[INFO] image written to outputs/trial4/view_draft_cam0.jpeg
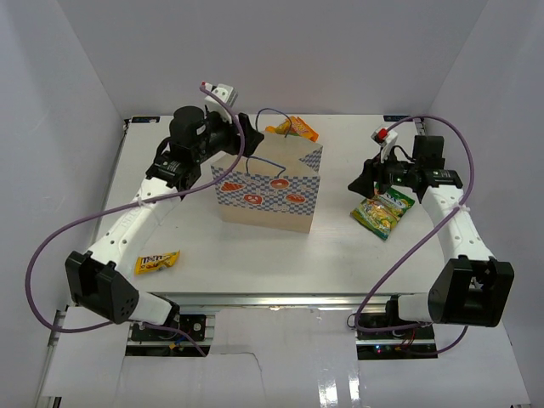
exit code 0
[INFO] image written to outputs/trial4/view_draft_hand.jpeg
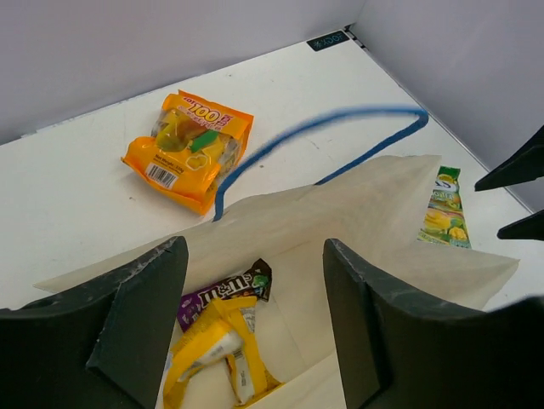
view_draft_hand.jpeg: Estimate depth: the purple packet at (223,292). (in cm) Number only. 43.4
